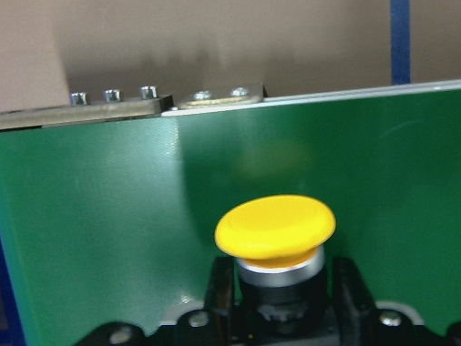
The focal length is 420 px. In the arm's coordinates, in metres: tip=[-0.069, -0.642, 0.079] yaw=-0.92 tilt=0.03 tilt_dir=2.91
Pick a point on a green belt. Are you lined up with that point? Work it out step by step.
Green belt: pixel (418, 183)
Going straight down, the gripper lands at: (287, 264)
Offset right in the image ≈ 0.052 m
Offset up in the image ≈ 0.034 m
Image right, in the arm's axes = (cos(yaw), sin(yaw)) = (cos(-0.92), sin(-0.92)) = (0.606, -0.796)
Image up, in the arm's axes = (-sin(yaw), cos(yaw)) = (0.796, 0.606)
Move = offset right · image right + offset up · image up = 0.052 · (0.606, -0.796) + 0.034 · (0.796, 0.606) = (0.059, -0.021) m
Goal = tip + move = (-0.069, -0.642) + (0.059, -0.021) = (-0.010, -0.663) m
Distance to move = √(0.059² + (-0.021)²) = 0.063 m
Lined up (within 0.02 m)? 0.063 ≥ 0.02, so no
